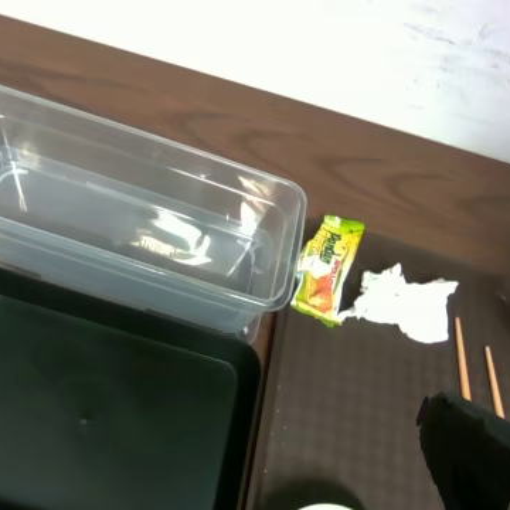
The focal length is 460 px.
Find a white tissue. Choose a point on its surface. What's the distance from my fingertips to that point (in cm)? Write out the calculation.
Where the fingertips would meet: pixel (198, 418), depth ≈ 9.5 cm
White tissue: pixel (403, 303), depth ≈ 48.1 cm
Ahead = object depth - fingertip depth = 48.1 - 9.5 = 38.6 cm
Right of the fingertips ≈ 21.1 cm
Down from the fingertips ≈ 1.7 cm
Total distance = √(ahead² + right² + down²) = √(38.6² + 21.1² + 1.7²) = 44.0 cm
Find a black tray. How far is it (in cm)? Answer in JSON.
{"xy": [116, 390], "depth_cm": 40.3}
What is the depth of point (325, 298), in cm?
47.8
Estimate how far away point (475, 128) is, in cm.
62.0
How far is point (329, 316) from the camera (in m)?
0.470
